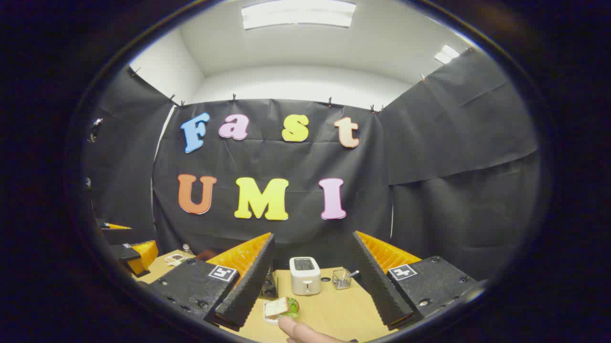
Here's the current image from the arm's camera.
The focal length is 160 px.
Input: Give the depth of the surface at (193, 125) relative to the camera. No need to be exact. Use a full sentence.
Output: The distance from the camera to the surface at (193, 125) comes out to 39 inches.
Input: Give me the depth of the surface at (363, 163). No need to be exact. Use a full sentence.
Output: The surface at (363, 163) has a depth from the camera of 42 inches.
Input: Which is further into the scene, the surface at (384, 141) or the surface at (248, 225)? Use a full sentence.
Output: Of the surface at (384, 141) and the surface at (248, 225), the more remote from the camera is the surface at (384, 141).
Input: What distance is there between the surface at (384, 141) and the surface at (386, 169)? No need to be exact. Use a full sentence.
Output: The distance separating the surface at (384, 141) and the surface at (386, 169) is roughly 11 inches.
